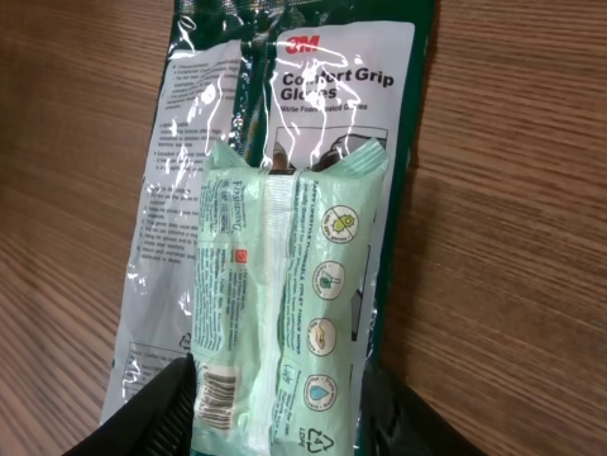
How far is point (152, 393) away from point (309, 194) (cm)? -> 9.2 cm
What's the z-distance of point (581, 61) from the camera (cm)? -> 15.7 cm
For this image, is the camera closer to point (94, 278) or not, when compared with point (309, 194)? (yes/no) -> No
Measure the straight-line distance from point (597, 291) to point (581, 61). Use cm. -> 8.4 cm
